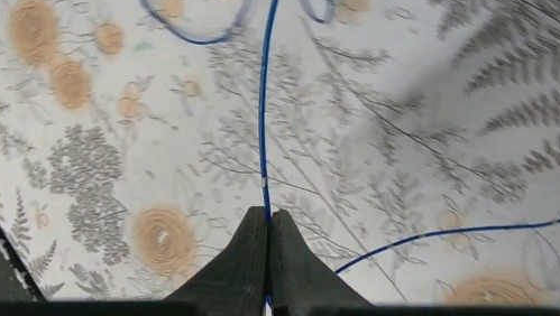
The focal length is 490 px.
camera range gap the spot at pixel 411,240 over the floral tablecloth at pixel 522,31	3 cm.
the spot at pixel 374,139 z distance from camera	22 cm.
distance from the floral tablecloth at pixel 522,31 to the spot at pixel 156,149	18 cm.
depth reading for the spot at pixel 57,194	30 cm.
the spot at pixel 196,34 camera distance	24 cm.
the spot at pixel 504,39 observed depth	19 cm.
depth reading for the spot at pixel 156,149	26 cm.
